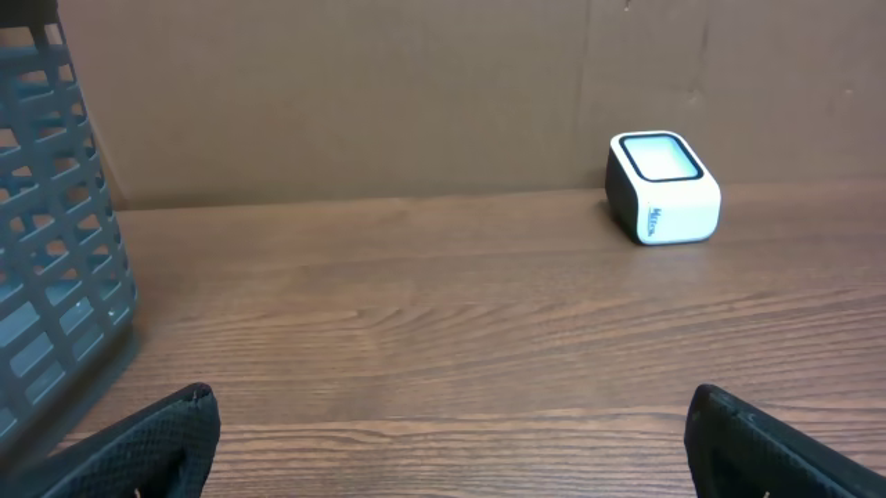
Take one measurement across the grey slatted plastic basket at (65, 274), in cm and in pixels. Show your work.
Real size ≈ 24.5 cm
Edges: (68, 53), (68, 429)
Size in the image = 429 − 53 = 376 px
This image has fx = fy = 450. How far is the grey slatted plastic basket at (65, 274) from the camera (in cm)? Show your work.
Depth = focal length × real size / size in the image = 450 × 24.5 / 376 = 29.3 cm
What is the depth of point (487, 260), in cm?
46.8
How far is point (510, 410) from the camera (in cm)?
30.2
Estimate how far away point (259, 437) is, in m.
0.290
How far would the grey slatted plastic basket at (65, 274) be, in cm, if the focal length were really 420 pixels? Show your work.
Depth = focal length × real size / size in the image = 420 × 24.5 / 376 = 27.4 cm
